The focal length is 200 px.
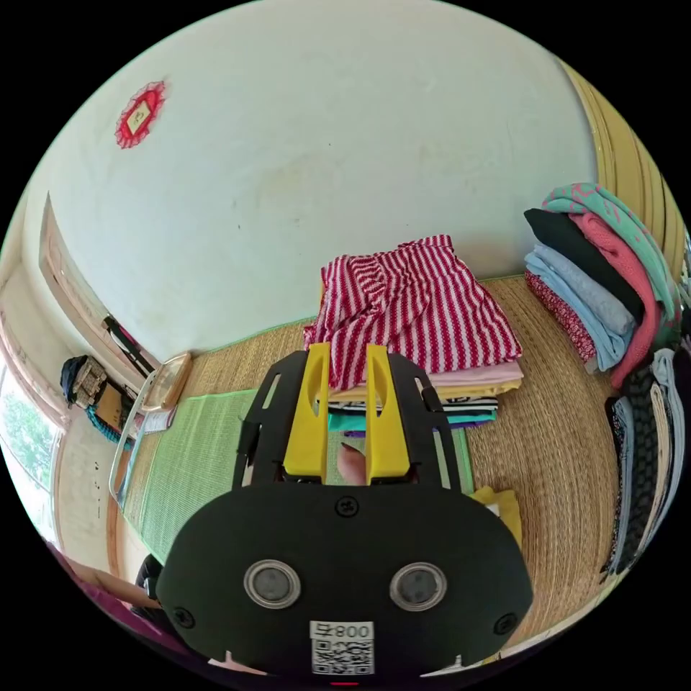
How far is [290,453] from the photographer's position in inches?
2.49

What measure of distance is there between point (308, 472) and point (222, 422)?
0.532m

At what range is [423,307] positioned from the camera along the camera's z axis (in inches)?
11.50

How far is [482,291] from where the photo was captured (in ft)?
0.875

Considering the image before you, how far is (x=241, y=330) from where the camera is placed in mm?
726

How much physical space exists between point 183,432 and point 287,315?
0.523m

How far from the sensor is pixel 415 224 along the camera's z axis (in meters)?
0.455

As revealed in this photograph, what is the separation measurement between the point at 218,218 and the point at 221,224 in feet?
0.065

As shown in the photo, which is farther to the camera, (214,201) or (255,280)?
(255,280)

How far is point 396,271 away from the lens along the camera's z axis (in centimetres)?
36.3

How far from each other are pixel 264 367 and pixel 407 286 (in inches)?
16.82

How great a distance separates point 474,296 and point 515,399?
20.9cm

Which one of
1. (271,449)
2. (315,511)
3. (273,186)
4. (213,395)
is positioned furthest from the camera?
(213,395)

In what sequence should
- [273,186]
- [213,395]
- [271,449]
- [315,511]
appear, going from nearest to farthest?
[315,511], [271,449], [273,186], [213,395]

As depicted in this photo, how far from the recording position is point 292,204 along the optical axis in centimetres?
42.6

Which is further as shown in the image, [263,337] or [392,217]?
[263,337]

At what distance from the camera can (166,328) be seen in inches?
28.28

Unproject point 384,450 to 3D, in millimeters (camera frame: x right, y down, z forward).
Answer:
(12, 35, 65)

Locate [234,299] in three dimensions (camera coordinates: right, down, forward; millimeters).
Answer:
(-399, -179, 631)

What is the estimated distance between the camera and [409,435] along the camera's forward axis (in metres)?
0.070

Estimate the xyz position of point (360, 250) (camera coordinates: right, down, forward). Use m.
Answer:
(0.034, -0.276, 0.516)

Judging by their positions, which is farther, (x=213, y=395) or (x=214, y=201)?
(x=213, y=395)

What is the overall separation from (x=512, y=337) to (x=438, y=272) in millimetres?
185
